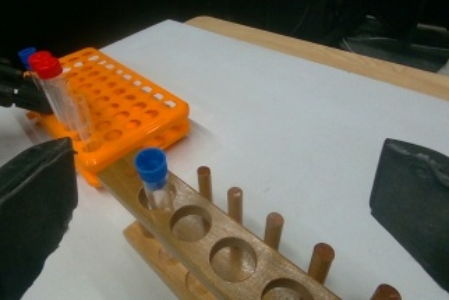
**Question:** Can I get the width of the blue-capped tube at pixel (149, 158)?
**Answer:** 13mm.

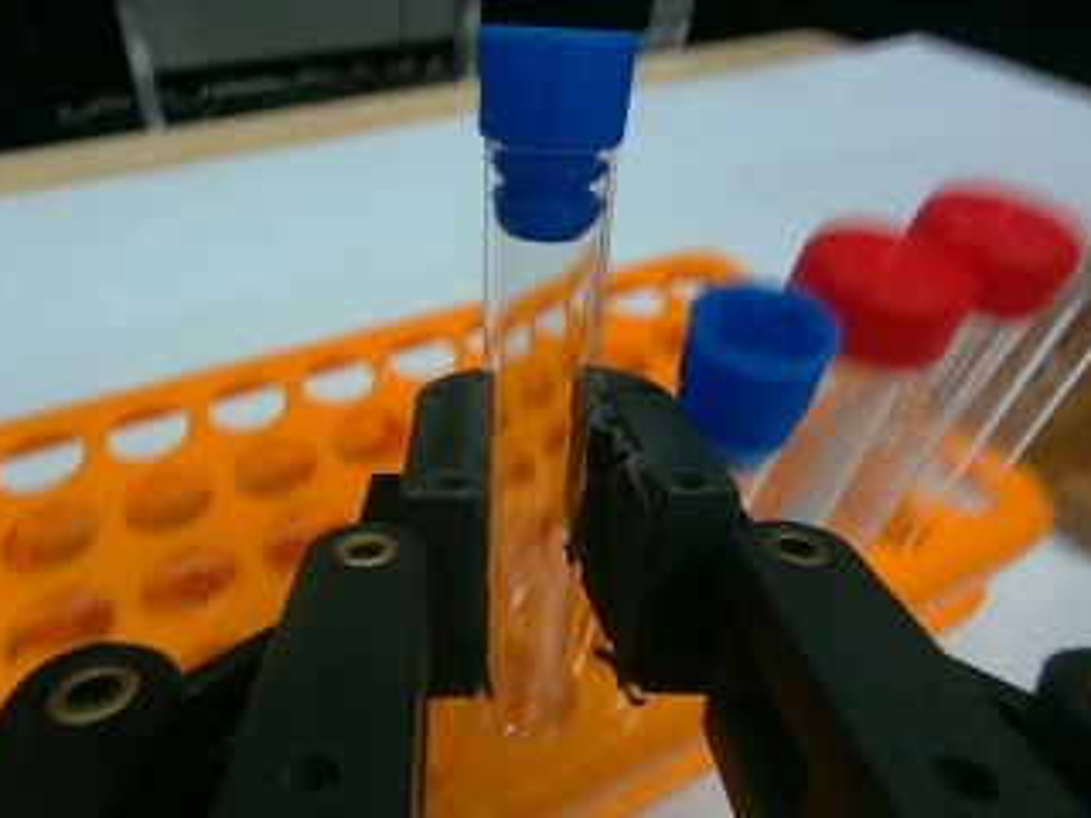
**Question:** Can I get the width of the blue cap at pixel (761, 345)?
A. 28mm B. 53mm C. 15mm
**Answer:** C. 15mm

